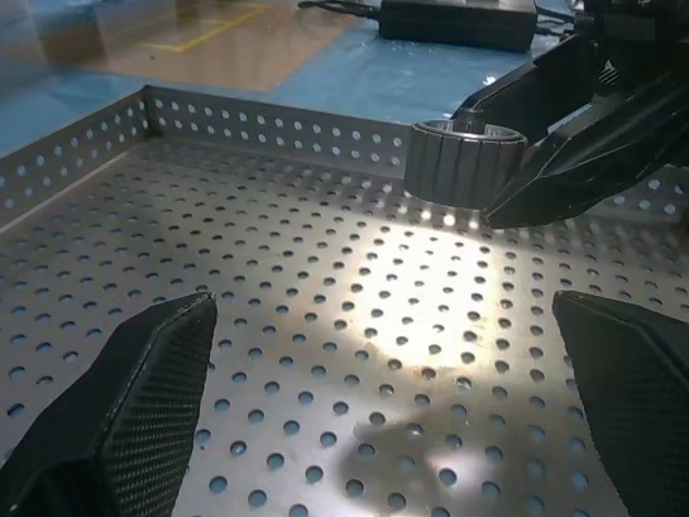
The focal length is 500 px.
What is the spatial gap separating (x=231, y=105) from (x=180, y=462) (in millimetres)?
329

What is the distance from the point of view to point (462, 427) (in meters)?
0.190

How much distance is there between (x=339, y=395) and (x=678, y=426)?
0.478ft

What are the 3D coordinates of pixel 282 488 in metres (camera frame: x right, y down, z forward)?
(-0.021, 0.079, 0.168)

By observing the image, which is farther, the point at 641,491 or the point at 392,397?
the point at 392,397

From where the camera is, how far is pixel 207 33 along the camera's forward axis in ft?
2.193

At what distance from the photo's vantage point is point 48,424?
0.196 feet

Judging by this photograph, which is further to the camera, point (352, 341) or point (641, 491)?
point (352, 341)

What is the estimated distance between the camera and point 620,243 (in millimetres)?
297

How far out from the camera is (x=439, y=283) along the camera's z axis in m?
0.261

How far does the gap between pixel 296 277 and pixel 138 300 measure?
79mm

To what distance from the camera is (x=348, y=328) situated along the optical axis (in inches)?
9.15

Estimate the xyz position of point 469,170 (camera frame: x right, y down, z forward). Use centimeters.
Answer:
(3.8, -2.7, 15.4)

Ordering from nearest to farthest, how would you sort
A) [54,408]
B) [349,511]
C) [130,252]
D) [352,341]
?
[54,408] < [349,511] < [352,341] < [130,252]

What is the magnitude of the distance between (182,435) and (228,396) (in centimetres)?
12.2

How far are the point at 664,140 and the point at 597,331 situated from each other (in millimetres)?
83

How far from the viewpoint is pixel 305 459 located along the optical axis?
0.177 meters

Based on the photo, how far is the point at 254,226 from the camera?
0.299 m

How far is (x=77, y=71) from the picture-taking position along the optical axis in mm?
517

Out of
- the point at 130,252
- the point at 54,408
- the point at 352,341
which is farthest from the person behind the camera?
the point at 130,252

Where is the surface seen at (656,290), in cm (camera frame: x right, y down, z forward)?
(16.4, 1.7, 26.4)

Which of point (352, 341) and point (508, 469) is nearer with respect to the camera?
point (508, 469)

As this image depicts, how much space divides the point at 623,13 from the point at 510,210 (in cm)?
7.6
